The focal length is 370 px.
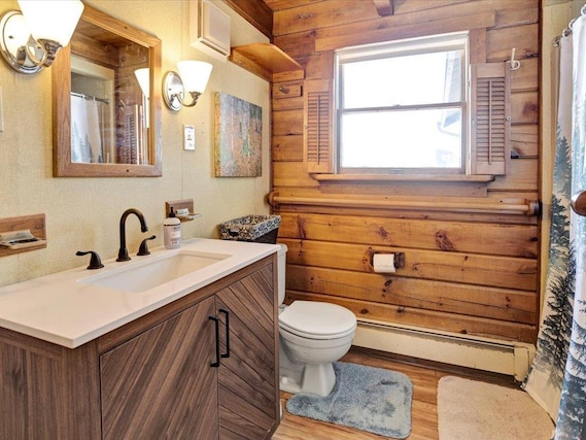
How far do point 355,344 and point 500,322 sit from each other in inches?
35.5

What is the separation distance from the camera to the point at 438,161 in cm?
230

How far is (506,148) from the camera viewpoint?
208cm

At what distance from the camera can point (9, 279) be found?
44.7 inches

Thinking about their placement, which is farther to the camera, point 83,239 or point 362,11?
point 362,11

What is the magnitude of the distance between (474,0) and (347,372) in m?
2.29

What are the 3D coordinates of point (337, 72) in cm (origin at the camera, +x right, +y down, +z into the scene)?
(30, -99, 250)

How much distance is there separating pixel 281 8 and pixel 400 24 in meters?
0.85

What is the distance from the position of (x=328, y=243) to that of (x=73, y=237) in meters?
1.61

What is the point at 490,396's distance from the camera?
6.59ft

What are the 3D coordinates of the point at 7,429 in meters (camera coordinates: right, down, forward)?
(-0.69, 0.51, 0.92)

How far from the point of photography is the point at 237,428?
1354mm

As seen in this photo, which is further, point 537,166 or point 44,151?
point 537,166

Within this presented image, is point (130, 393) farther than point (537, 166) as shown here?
No

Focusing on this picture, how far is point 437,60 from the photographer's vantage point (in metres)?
2.29

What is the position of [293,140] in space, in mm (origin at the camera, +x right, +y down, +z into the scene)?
(0, -564, 2656)

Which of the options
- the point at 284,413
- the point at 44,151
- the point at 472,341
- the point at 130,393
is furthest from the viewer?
the point at 472,341

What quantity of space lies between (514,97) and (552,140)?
32cm

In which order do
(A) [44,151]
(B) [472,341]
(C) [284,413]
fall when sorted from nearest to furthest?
(A) [44,151]
(C) [284,413]
(B) [472,341]

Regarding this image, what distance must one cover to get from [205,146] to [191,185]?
0.79ft

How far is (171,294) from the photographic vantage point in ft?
3.37

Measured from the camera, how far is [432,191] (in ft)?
7.54

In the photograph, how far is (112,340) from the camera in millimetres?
862
